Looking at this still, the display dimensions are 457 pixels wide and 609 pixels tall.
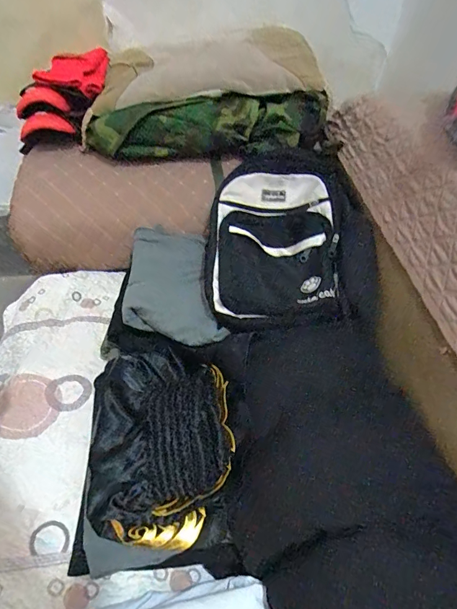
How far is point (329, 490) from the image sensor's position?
1.680 ft

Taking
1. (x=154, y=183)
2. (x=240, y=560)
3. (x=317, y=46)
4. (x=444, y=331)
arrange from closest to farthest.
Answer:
(x=240, y=560) → (x=444, y=331) → (x=154, y=183) → (x=317, y=46)

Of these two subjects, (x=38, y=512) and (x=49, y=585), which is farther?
(x=38, y=512)

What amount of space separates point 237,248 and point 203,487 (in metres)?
0.462

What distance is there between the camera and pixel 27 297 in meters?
0.899

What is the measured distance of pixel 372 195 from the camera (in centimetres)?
76.0

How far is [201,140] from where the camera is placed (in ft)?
3.080

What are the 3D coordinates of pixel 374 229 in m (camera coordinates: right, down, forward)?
(0.283, -0.144, 0.730)

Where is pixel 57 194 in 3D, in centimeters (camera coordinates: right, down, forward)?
(-40.2, -25.7, 92.7)

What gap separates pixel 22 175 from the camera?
950 millimetres

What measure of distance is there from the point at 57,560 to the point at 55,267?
65.5cm

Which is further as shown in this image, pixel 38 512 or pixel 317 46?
pixel 317 46

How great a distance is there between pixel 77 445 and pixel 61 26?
3.511 ft

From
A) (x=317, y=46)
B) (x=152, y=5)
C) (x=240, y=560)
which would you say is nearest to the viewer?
(x=240, y=560)

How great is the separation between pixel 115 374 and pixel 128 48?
0.940m

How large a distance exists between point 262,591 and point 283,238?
63.3 cm

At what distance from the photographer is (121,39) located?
1089 millimetres

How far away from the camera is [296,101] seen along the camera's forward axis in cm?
90.7

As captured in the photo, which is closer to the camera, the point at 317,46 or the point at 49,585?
the point at 49,585

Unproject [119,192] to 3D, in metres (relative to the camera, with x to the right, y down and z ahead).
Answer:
(-0.260, -0.266, 0.936)

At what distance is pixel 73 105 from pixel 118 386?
715mm

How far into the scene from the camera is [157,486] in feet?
1.699

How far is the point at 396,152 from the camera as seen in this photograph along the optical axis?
27.85 inches
